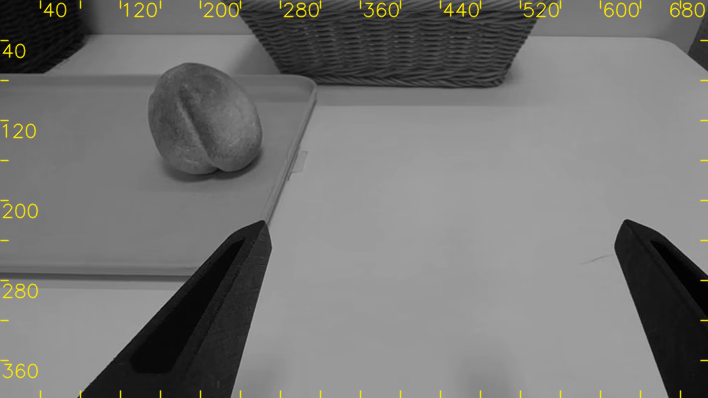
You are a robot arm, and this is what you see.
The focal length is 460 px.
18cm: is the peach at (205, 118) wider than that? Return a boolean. False
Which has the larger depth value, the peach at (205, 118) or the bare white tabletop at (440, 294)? The peach
